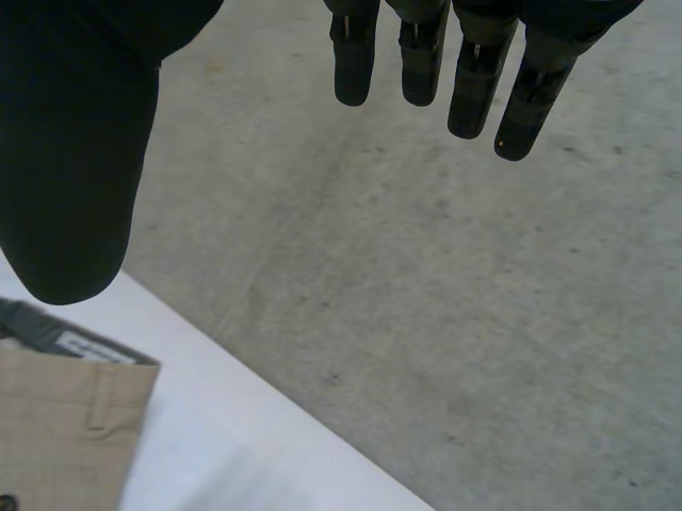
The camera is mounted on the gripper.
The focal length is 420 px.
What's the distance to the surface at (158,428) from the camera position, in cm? 49.4 centimetres.
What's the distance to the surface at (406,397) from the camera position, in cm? 66.2 centimetres.
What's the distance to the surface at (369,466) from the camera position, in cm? 65.0 centimetres.
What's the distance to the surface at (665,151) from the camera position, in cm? 57.8 centimetres.
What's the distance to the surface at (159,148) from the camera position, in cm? 75.9 centimetres.
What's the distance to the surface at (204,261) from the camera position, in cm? 74.0 centimetres.
